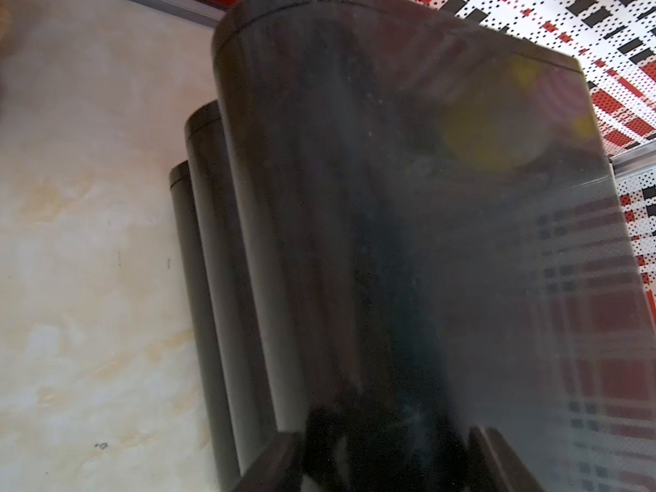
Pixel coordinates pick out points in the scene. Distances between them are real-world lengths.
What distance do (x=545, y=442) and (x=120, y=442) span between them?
211mm

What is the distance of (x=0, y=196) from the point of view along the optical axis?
21.8cm

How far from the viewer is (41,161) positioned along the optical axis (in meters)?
0.23

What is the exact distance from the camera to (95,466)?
0.21 meters

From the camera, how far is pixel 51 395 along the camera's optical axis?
211 mm

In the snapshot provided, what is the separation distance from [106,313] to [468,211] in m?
0.20

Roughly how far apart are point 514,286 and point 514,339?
18mm

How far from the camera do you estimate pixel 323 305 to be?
93mm

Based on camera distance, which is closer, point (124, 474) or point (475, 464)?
point (475, 464)

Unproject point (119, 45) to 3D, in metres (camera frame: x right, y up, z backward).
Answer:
(-0.133, 0.123, -0.262)

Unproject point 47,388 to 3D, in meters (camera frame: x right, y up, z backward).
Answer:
(-0.138, -0.067, -0.210)

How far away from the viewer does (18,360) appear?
208 mm

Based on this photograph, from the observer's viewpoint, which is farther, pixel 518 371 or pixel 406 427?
pixel 518 371

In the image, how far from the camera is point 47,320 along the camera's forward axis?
0.708 feet

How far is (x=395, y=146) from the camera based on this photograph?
11.3 cm

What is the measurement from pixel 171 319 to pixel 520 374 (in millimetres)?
199

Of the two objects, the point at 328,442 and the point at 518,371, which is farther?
the point at 518,371
